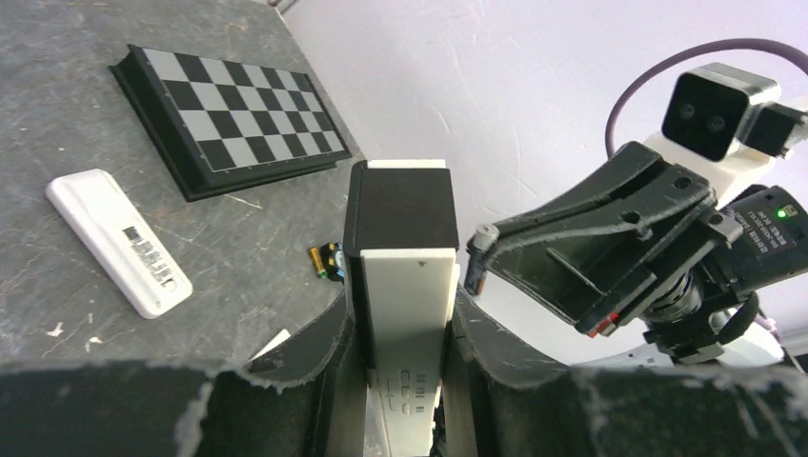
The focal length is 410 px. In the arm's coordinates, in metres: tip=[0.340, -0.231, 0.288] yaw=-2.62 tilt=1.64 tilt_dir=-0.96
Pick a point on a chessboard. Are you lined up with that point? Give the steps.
Chessboard: pixel (233, 116)
Going straight down, the gripper lands at: (69, 448)
Offset right in the picture ≈ -0.026 m (measured parallel to the ground, though from here the point appears right of the landing spot)
Offset up in the picture ≈ 0.347 m
Picture right, in the arm's axes = (cos(yaw), sin(yaw)) = (cos(-2.62), sin(-2.62)) = (-0.867, -0.498)
Picture up, in the arm's axes = (-sin(yaw), cos(yaw)) = (0.498, -0.867)
Move = offset right × picture right + offset up × picture up = -0.026 × (-0.867, -0.498) + 0.347 × (0.498, -0.867) = (0.195, -0.288) m
Target = tip + move = (0.340, -0.231) + (0.195, -0.288) = (0.535, -0.519) m
Distance to move = √(0.195² + (-0.288)²) = 0.348 m
Lined up (within 0.02 m)? 0.348 ≥ 0.02, so no
